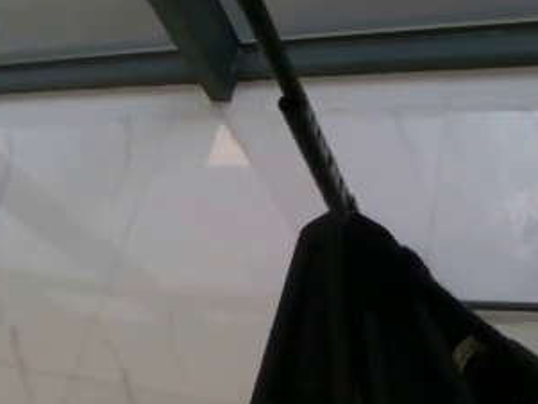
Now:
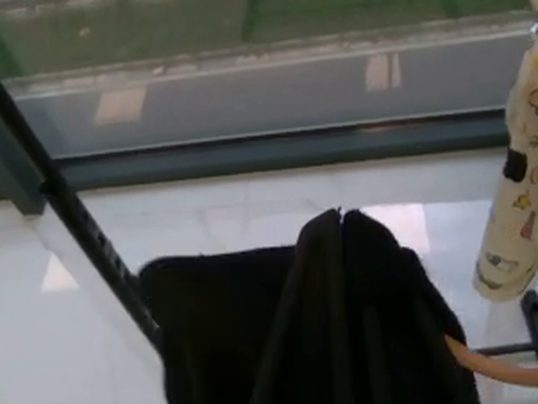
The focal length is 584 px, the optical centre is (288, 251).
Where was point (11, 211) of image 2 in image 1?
[200, 97]
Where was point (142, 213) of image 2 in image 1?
[333, 109]
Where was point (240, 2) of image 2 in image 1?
out of view
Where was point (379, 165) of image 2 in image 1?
out of view
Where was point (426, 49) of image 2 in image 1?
out of view
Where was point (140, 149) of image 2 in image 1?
[334, 35]
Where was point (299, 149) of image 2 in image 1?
[518, 44]
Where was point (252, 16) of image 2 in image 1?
out of view
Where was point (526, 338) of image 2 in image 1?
out of view
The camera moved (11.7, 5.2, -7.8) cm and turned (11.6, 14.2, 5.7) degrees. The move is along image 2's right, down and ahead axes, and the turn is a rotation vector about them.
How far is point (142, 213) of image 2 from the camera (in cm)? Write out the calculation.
Match in image 1: (333, 109)
Lens distortion: small
Without the rotation = (333, 109) rotated by (-11.6, -14.2, -5.7) degrees = (179, 233)
Shift in x = 179 - 142 = 37 px
Pixels from centre = 179 - 288 = -109 px
Depth = (focal length · move right - pixels from centre · move ahead) / shift = (584 · 11.7 - (-109) · (-7.8)) / 37 = (6832.8 - 850.2) / 37 = 5982.6 / 37 = 161.7 cm
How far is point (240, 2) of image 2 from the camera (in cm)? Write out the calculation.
Match in image 1: out of view, so can't triangulate
Depth by eye ≈ 131.8 cm
